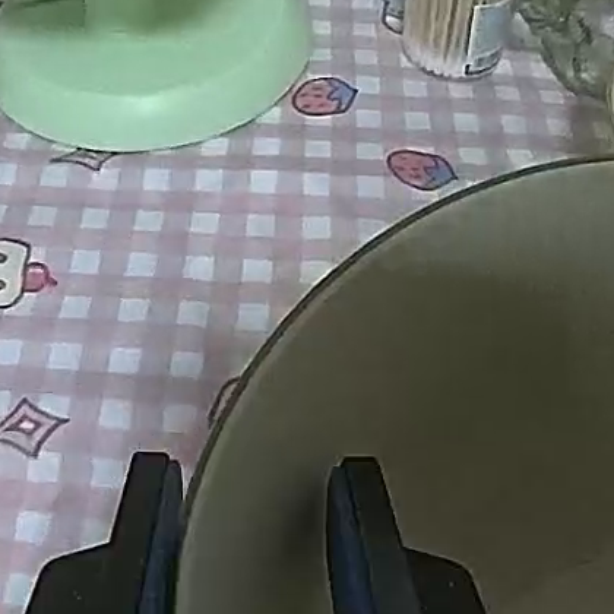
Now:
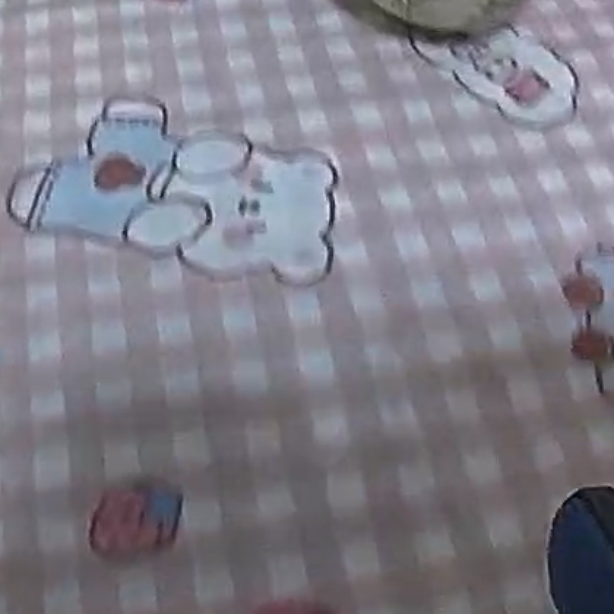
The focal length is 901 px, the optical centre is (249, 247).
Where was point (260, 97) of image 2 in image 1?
hidden
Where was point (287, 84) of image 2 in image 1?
hidden
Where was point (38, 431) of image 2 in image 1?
out of view
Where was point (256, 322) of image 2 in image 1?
hidden
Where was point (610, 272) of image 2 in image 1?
out of view
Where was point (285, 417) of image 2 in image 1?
out of view
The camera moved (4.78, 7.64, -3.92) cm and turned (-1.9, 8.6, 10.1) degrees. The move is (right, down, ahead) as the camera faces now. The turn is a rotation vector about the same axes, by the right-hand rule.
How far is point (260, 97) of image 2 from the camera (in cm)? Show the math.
In image 1: hidden, so can't triangulate
Estimated depth ~ 40.4 cm
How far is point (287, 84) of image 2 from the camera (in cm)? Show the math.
In image 1: hidden, so can't triangulate
Estimated depth ~ 41.0 cm
